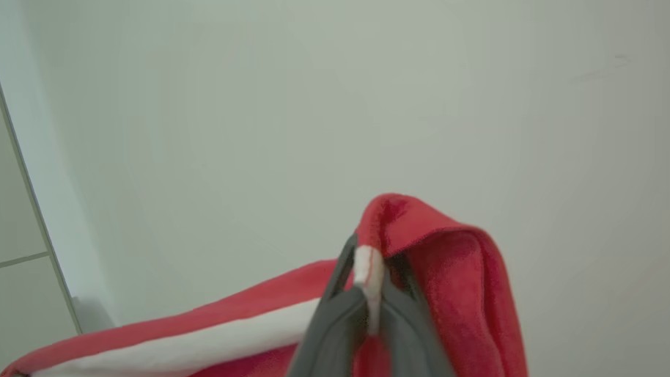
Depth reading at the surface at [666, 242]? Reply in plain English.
Approximately 16.7 in.
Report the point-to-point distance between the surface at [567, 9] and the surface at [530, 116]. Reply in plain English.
It comes to 5.5 in.
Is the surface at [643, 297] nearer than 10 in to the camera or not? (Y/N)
N.
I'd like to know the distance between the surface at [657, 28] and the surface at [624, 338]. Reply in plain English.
They're about 16.5 in apart.
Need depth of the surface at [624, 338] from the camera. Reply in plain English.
17.8 in, roughly.
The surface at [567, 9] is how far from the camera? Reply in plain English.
17.8 in from the camera.
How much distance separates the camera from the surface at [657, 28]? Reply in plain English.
Depth: 16.3 in.
